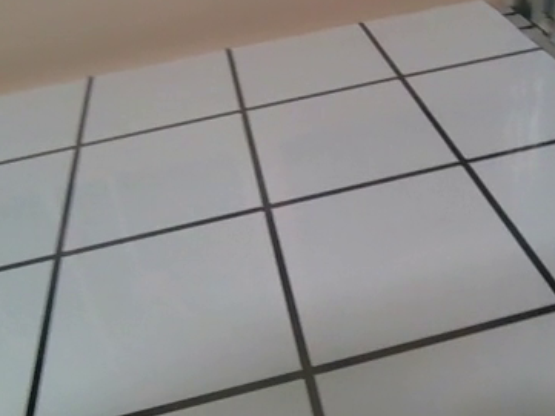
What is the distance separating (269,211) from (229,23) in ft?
0.741

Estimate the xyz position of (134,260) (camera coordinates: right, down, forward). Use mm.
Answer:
(-64, 24, 279)

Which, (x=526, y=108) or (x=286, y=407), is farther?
(x=526, y=108)

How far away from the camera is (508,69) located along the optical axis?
0.363 metres

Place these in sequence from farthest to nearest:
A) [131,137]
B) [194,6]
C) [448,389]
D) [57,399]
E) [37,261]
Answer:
[194,6], [131,137], [37,261], [57,399], [448,389]

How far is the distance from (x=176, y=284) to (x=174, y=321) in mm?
21

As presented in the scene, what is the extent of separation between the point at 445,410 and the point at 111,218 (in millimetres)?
189

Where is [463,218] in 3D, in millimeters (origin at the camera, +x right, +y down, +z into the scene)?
(83, 5, 264)

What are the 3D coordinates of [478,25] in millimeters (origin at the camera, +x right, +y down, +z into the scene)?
(142, -129, 419)

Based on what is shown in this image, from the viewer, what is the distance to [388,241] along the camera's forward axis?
0.261 meters

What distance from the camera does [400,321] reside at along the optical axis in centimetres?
22.5

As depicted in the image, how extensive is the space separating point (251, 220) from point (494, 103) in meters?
0.157

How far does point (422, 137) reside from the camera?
0.319 meters

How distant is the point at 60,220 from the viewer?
1.030 ft

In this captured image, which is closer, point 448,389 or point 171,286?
point 448,389

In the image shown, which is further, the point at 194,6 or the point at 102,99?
the point at 194,6

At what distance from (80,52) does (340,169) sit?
0.253 meters

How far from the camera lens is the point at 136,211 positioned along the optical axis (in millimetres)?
309

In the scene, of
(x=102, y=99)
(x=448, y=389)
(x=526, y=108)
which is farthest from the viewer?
(x=102, y=99)

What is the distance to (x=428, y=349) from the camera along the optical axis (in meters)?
0.212

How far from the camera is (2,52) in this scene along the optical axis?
1.503ft

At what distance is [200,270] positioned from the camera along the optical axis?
26.6 cm

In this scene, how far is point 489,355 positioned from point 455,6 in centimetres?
32.2
